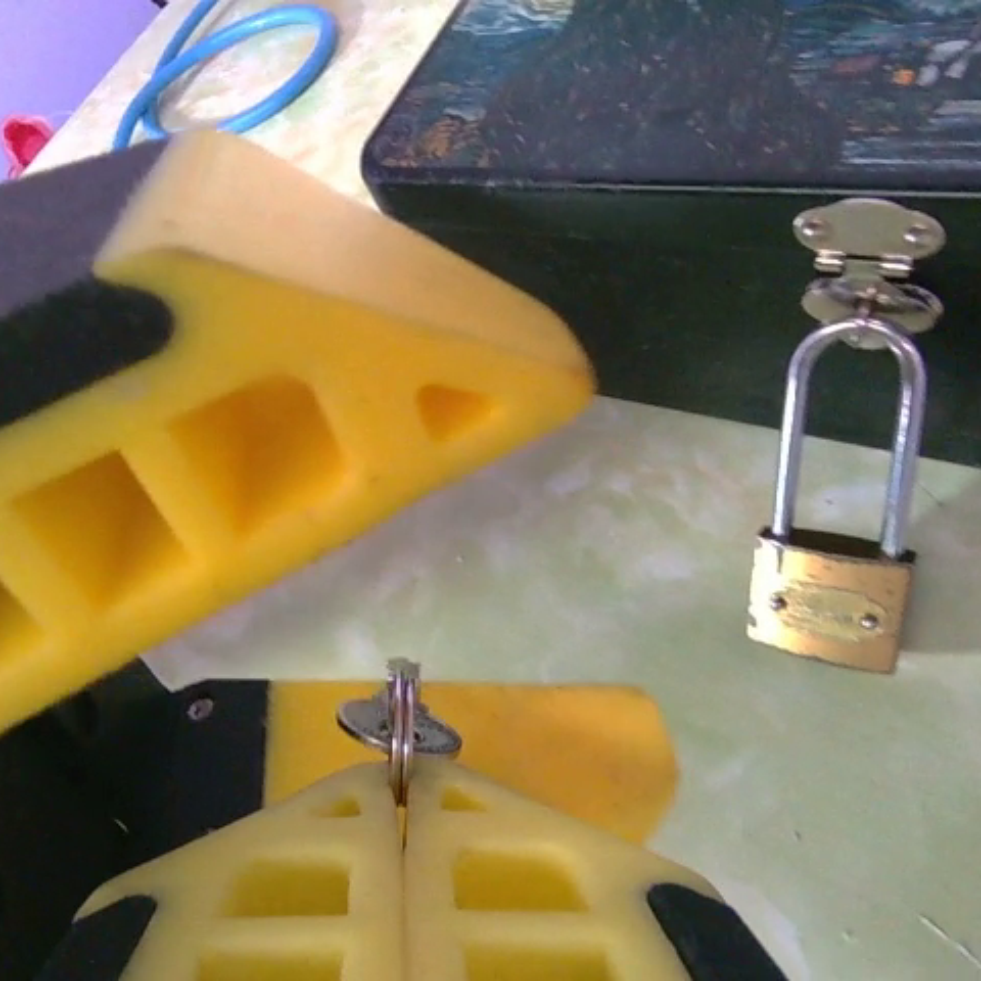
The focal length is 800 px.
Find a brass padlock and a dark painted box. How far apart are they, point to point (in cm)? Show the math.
Brass padlock: pixel (826, 597), depth ≈ 16.6 cm
Dark painted box: pixel (622, 154), depth ≈ 16.3 cm
Offset across the image ≈ 10.2 cm
Depth offset = 16.6 − 16.3 = 0.3 cm
Straight-line distance = √(offset across the image² + depth offset²) = √(10.2² + 0.3²) = 10.2 cm
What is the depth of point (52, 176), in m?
0.072
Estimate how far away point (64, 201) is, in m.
0.061
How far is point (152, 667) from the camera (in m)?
0.270
